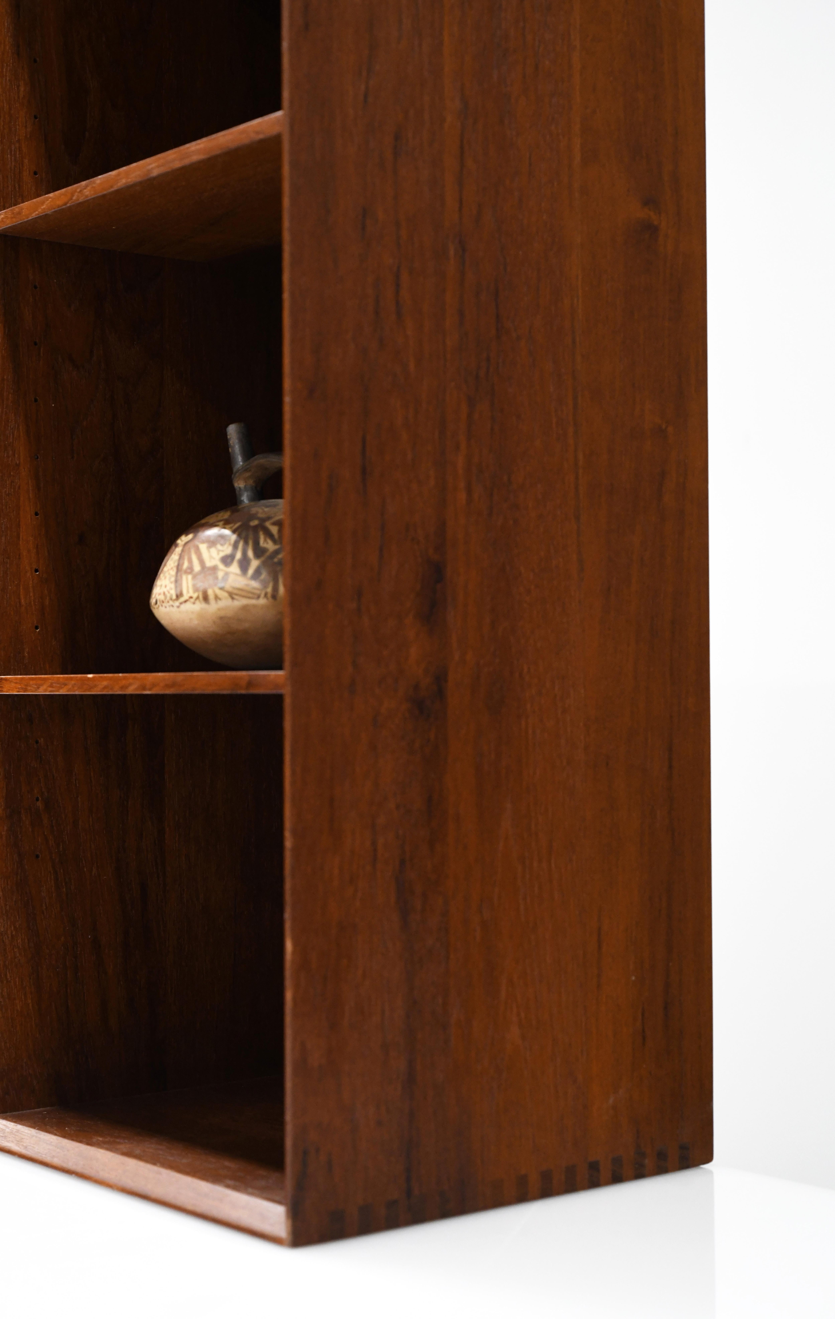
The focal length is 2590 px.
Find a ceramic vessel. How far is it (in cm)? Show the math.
Position in the image: (230, 573)
Endpoints: (217, 662), (245, 428)
Apparent span = sqrt((245 - 217)**2 + (662 - 428)**2) = 236 px
True span ~ 14.5 cm
Distance = focal length * true span / apparent span = 2590 * 14.5 / 236 = 159.1 cm
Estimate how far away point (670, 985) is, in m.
1.586
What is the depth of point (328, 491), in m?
1.420
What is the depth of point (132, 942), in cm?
177.4
